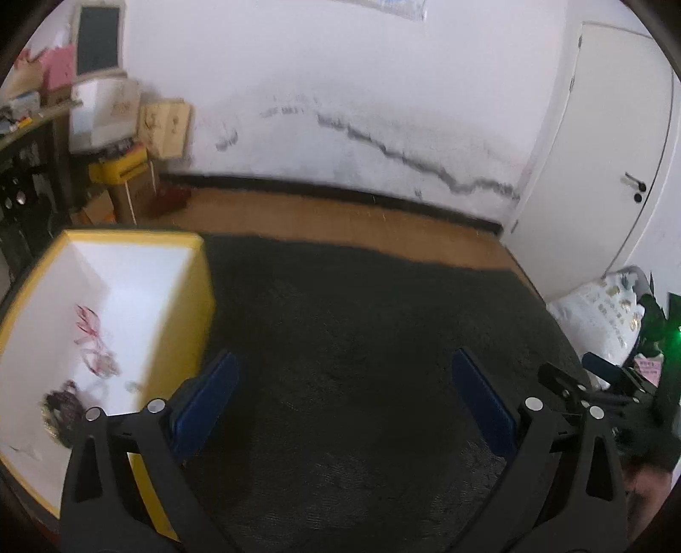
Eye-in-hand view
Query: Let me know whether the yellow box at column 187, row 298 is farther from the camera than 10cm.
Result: Yes
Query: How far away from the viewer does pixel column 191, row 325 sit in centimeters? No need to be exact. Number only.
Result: 22
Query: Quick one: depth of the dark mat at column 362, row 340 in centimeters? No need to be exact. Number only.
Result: 32
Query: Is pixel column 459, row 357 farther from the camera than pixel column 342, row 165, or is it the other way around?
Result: pixel column 342, row 165
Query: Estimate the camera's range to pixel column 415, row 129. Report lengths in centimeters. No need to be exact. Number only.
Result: 132
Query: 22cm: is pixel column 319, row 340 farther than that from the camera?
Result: Yes
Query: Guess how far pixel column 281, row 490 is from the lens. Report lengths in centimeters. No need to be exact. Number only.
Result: 17
